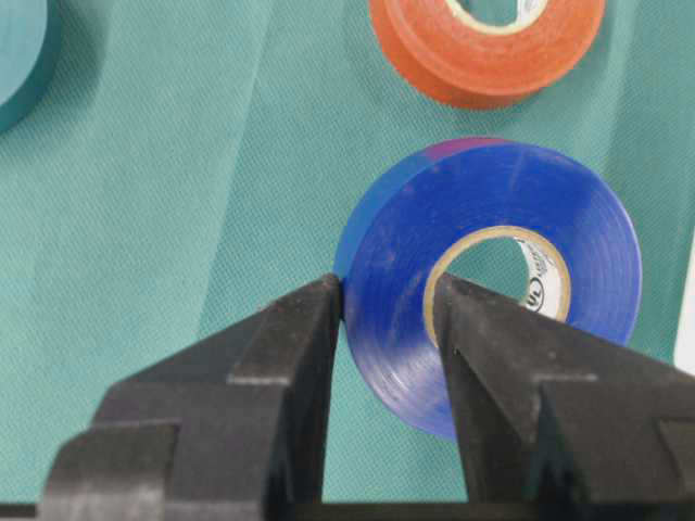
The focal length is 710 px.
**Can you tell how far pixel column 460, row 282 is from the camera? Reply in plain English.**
It's 143 millimetres away.

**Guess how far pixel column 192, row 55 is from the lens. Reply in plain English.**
Roughly 222 millimetres from the viewpoint.

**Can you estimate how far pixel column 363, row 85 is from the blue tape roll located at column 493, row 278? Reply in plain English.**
Looks like 77 millimetres.

